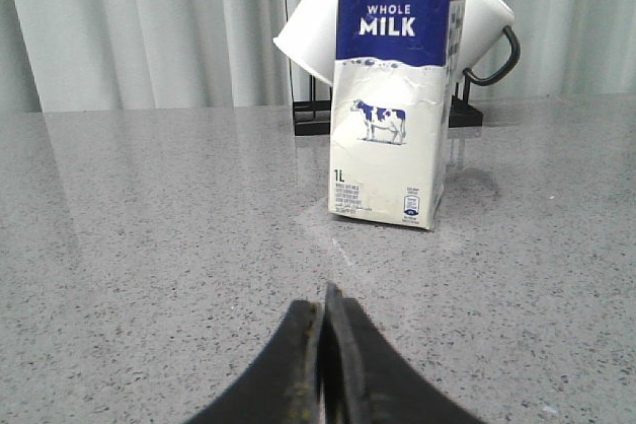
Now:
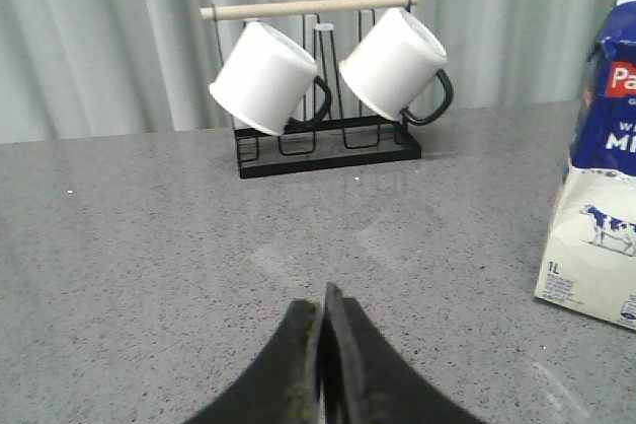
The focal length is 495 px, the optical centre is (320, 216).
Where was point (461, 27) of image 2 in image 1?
[523, 12]
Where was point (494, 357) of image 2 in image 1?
[573, 260]
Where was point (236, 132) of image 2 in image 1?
[293, 104]
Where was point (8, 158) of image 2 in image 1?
[76, 122]
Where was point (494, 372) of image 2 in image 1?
[574, 271]
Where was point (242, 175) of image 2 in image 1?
[296, 133]
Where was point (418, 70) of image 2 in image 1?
[485, 24]
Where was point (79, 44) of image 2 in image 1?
[152, 17]
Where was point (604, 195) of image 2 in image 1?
out of view
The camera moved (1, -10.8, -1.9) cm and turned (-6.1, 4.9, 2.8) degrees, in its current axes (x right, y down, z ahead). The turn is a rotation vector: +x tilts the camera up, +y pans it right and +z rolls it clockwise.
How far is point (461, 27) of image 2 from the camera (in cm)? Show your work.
Match in image 1: (523, 12)
Lens distortion: small
Without the rotation = (523, 12) rotated by (6.1, -4.9, -2.8) degrees = (473, -54)
Shift in y = -54 - 27 = -81 px
Pixels from centre = -54 - 216 = -270 px
Depth = (focal length * move down - pixels from centre * move ahead) / shift = (495 * (-10.8) - (-270) * (-1.9)) / (-81) = (-5346 - 513) / (-81) = -5859 / (-81) = 72.3 cm
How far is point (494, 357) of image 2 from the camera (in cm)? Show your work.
Match in image 1: (573, 260)
Lens distortion: small
Without the rotation = (573, 260) rotated by (6.1, -4.9, -2.8) degrees = (522, 196)
Shift in y = 196 - 357 = -161 px
Pixels from centre = 196 - 216 = -20 px
Depth = (focal length * move down - pixels from centre * move ahead) / shift = (495 * (-10.8) - (-20) * (-1.9)) / (-161) = (-5346 - 38) / (-161) = -5384 / (-161) = 33.4 cm
